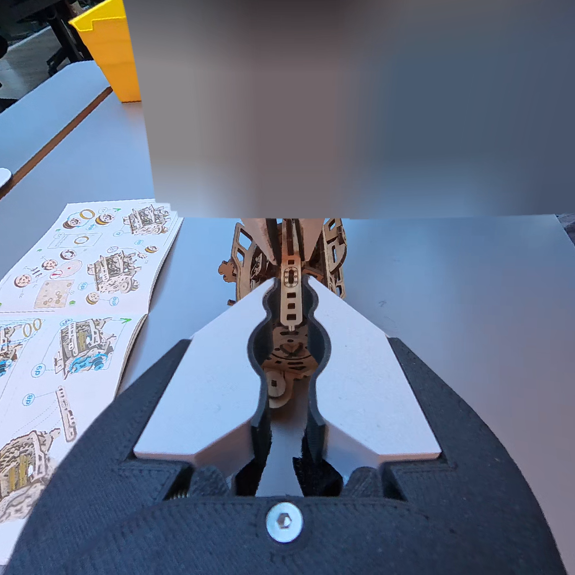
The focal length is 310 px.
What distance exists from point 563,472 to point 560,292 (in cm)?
12.6

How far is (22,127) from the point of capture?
0.510 m

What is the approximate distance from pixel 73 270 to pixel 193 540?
0.293 m

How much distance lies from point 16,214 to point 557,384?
1.677ft

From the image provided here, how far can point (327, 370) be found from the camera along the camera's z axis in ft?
0.270

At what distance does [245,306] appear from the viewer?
112mm

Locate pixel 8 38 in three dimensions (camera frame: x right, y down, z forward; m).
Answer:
(-3.021, -2.666, 3.641)

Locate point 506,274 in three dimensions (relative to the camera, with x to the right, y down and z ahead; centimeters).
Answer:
(16.7, -0.8, 23.2)

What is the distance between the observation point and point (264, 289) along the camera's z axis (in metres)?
0.122

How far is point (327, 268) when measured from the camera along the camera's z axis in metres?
0.162

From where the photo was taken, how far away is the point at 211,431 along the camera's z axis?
0.219 ft

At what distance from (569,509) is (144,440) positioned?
0.646 feet

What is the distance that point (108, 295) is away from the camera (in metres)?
0.255

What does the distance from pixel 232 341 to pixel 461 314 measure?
18.3 centimetres

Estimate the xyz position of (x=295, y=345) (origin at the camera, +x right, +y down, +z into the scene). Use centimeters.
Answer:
(0.5, 3.2, 15.7)

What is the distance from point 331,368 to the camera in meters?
0.083

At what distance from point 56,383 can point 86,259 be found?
12.1 centimetres

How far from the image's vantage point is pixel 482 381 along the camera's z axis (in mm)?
182
